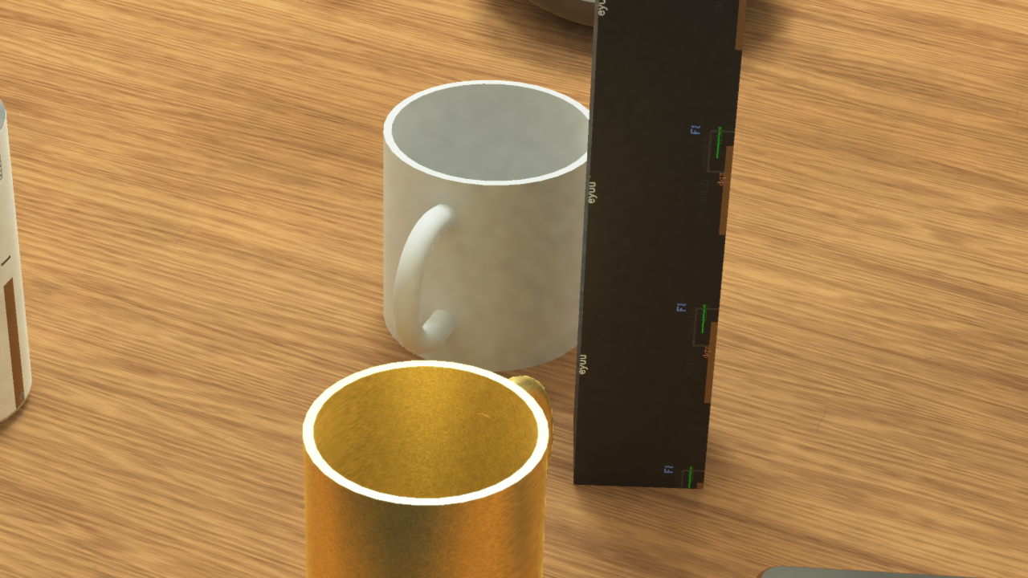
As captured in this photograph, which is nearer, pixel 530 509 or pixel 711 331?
pixel 530 509

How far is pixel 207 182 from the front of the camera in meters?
1.033

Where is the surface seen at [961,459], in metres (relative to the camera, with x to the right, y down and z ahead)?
(0.164, 0.063, 0.878)

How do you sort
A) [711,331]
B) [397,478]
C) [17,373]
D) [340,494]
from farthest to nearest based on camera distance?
1. [17,373]
2. [711,331]
3. [397,478]
4. [340,494]

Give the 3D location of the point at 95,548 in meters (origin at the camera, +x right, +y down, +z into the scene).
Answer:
(-0.144, 0.089, 0.820)

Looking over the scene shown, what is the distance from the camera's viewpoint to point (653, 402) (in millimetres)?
838

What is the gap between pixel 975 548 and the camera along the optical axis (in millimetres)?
834

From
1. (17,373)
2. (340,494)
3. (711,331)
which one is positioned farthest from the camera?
(17,373)

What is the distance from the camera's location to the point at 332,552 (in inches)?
28.12

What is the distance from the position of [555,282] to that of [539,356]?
0.107 feet

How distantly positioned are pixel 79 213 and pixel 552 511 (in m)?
0.279

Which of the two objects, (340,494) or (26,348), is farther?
(26,348)

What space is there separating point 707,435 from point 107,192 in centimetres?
31.5

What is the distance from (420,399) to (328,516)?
0.208ft

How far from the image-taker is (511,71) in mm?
1129

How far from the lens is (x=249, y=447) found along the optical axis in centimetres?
87.2

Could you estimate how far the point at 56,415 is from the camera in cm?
88.5

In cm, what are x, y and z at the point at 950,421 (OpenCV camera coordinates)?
(16.4, 5.0, 89.8)

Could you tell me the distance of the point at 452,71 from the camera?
1.127 meters

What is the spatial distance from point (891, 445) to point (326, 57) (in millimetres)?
379

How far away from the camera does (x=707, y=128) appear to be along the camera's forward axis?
30.65 inches

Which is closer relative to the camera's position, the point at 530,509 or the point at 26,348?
the point at 530,509

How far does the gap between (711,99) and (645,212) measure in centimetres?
4.7
